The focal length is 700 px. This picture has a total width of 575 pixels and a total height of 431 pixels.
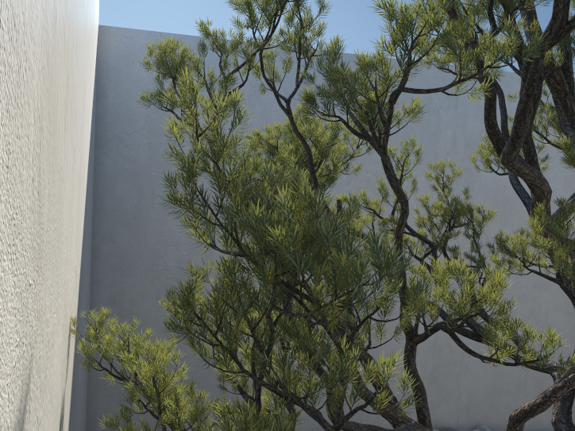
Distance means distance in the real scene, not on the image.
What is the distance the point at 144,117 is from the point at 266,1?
2.96m

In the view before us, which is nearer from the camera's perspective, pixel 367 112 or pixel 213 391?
pixel 367 112

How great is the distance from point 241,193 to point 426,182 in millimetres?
4429

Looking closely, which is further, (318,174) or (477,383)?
(477,383)

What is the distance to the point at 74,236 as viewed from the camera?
2230mm

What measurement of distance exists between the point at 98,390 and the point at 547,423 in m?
3.50

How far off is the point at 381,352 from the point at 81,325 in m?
2.68

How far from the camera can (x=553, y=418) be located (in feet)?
7.69

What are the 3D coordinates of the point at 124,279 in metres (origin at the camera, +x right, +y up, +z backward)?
(-1.11, -0.44, -4.75)

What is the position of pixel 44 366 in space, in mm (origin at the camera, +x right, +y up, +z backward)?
(-443, -274, -1247)

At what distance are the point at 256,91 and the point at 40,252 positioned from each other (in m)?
4.04

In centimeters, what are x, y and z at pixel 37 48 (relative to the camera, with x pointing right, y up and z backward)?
(-35, 23, -101)

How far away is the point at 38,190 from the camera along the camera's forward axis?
106 centimetres

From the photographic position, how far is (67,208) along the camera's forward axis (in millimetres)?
1807

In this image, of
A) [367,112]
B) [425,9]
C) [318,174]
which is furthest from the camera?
[318,174]

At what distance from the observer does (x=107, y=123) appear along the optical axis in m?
4.78

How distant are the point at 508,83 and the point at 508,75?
66 mm

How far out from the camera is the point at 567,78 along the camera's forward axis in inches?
89.0

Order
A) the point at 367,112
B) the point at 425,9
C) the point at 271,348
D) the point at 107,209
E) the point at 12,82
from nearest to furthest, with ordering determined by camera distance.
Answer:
the point at 12,82
the point at 271,348
the point at 425,9
the point at 367,112
the point at 107,209

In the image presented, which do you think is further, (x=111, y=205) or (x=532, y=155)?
(x=111, y=205)

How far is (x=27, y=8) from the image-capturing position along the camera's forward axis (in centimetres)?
88

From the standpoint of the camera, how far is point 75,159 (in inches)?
86.5

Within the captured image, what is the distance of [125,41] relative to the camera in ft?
15.9
